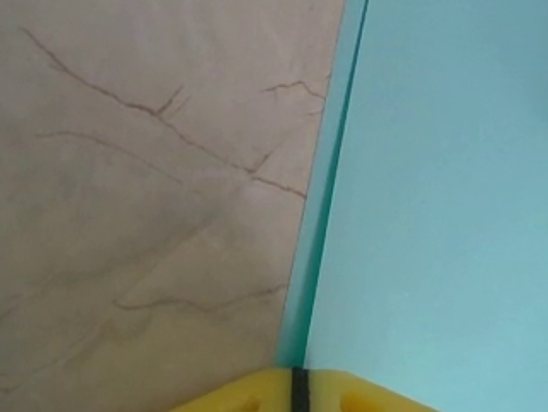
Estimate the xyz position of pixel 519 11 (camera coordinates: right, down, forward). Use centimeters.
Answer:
(3.8, -3.0, 10.1)

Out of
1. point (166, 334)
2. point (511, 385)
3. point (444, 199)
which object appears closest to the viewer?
point (166, 334)

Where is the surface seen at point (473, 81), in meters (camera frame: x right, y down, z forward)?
(0.030, -0.019, 0.099)

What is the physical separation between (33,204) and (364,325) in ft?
0.177

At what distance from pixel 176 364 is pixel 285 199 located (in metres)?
0.024

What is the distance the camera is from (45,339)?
0.238 feet

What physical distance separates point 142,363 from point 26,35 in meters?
0.040

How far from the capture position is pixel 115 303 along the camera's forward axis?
0.249 ft

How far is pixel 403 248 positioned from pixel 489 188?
0.066ft

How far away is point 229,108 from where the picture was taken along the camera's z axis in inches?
3.01

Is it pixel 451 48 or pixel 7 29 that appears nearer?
pixel 7 29

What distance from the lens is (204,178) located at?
7.8cm

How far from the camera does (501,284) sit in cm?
11.9

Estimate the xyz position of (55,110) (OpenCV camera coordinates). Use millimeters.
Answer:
(-21, -9, 65)

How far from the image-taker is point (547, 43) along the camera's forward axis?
0.351ft

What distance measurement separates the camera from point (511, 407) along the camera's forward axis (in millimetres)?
135

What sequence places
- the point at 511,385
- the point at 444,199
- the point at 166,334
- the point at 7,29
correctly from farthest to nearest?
the point at 511,385 → the point at 444,199 → the point at 166,334 → the point at 7,29

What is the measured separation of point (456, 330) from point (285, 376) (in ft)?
0.132

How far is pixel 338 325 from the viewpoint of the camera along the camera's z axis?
0.098 metres

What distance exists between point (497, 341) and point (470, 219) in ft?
0.095

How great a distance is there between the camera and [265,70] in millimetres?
78

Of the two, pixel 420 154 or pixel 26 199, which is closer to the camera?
pixel 26 199

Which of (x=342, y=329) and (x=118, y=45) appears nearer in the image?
(x=118, y=45)
